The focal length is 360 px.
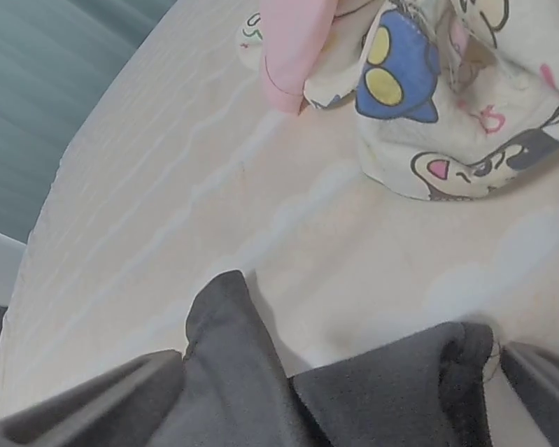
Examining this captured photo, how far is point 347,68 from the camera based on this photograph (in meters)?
0.172

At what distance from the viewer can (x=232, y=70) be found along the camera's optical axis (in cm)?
32.1

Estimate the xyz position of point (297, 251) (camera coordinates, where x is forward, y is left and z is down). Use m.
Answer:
(0.168, -0.008, 0.013)

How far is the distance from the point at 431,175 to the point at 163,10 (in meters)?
1.551

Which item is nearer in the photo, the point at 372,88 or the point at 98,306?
the point at 372,88

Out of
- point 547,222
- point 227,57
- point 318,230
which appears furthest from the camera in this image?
point 227,57

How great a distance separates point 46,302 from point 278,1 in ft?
1.982

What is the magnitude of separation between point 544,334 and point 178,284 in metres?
0.212

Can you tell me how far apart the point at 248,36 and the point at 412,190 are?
19.4cm

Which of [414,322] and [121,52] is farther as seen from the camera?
[121,52]

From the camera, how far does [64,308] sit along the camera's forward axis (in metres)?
0.458

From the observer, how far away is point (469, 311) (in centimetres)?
10.2

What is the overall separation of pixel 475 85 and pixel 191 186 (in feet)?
0.724

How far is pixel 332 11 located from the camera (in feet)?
0.503

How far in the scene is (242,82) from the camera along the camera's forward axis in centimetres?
29.1

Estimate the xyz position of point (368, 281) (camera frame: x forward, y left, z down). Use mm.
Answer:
(134, -33, 22)

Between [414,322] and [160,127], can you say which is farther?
[160,127]

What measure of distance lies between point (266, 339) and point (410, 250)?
2.84 inches

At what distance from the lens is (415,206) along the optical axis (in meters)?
0.129

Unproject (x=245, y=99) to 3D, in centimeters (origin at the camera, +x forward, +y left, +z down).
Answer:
(27.2, 2.8, -9.5)

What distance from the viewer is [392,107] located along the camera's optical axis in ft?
0.372

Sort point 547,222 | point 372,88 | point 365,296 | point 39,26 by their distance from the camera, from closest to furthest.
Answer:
1. point 547,222
2. point 372,88
3. point 365,296
4. point 39,26

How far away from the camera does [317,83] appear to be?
0.592 feet
